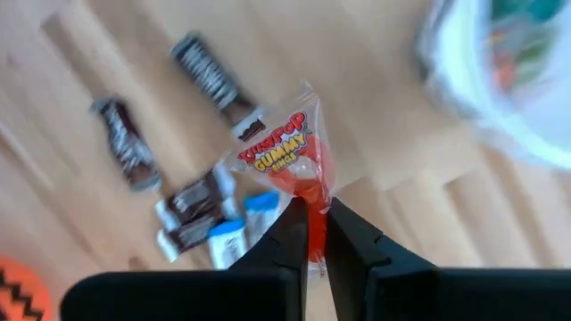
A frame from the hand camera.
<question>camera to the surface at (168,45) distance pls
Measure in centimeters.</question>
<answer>Roughly 23.5 cm from the viewpoint.</answer>
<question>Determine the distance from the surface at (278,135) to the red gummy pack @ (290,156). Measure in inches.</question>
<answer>I get 0.4 in.</answer>
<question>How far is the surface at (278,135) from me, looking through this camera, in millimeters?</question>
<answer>Its depth is about 120 mm.</answer>
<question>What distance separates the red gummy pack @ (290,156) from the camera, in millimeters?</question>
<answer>It's 115 mm away.</answer>
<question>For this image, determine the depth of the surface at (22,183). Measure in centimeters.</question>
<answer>Maybe 26.2 cm.</answer>
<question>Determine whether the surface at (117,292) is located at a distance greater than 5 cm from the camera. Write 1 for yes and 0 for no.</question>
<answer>0</answer>
